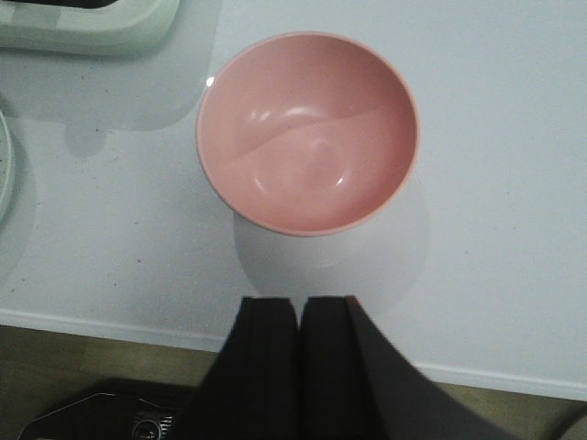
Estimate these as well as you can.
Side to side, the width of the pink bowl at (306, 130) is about 13.5 centimeters.
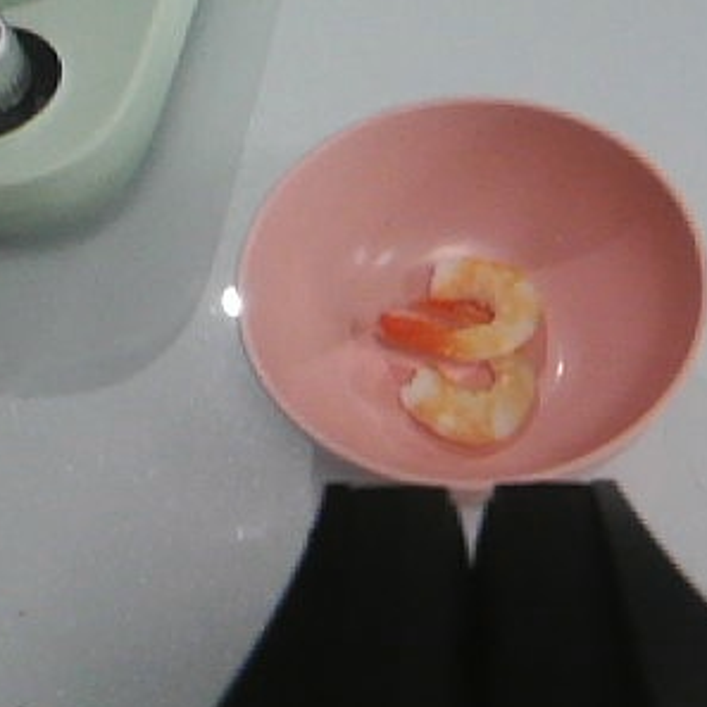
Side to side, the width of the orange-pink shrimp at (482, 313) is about 4.3 centimeters.
